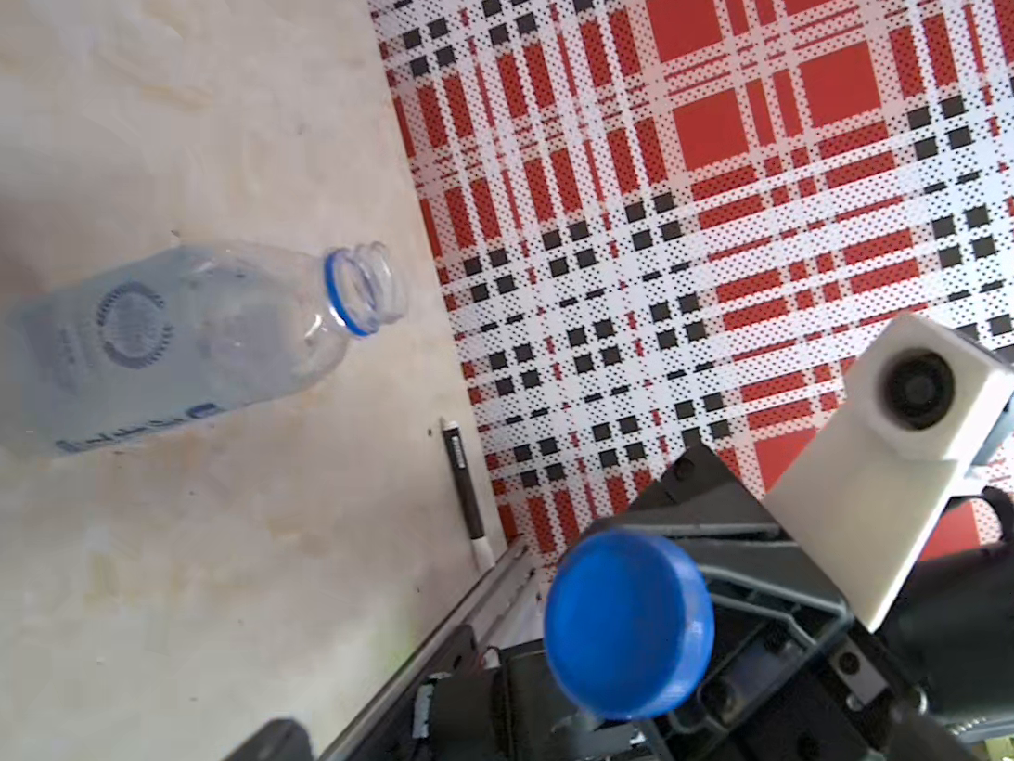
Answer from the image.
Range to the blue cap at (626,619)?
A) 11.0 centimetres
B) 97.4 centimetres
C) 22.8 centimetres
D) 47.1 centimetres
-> A) 11.0 centimetres
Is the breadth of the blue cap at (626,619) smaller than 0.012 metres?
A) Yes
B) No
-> B) No
